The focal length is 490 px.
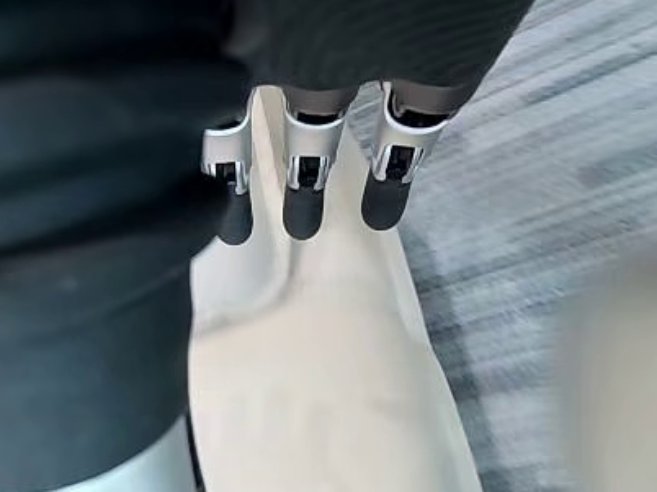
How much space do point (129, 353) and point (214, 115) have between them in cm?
3.1

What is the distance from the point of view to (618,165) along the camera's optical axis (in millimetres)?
616

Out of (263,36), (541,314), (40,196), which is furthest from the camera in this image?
(541,314)

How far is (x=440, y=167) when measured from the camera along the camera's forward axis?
27.08 inches

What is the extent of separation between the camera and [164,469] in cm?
6.5

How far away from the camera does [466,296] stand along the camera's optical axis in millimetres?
636

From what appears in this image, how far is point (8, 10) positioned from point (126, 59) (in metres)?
0.010

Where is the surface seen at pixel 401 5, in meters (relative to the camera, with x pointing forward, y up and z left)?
(0.074, 0.034, -0.010)

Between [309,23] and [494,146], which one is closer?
[309,23]

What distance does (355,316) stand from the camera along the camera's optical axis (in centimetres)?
36.2

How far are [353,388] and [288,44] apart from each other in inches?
10.72

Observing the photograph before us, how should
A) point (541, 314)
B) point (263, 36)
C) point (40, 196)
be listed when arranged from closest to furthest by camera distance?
point (40, 196), point (263, 36), point (541, 314)

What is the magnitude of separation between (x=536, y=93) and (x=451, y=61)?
64.2 cm

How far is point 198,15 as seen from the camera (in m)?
0.052

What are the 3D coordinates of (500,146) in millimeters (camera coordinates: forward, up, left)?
(668, 126, -216)

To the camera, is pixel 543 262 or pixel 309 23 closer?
pixel 309 23

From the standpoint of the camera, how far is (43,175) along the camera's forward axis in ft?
0.147

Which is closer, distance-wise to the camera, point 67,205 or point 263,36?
point 67,205

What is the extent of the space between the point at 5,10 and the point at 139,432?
0.161ft

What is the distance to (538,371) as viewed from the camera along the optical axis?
1.933 ft

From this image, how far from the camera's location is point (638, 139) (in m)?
0.616

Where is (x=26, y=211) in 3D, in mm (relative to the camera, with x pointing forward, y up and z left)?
(46, 3, 30)

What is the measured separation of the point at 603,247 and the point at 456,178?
184mm
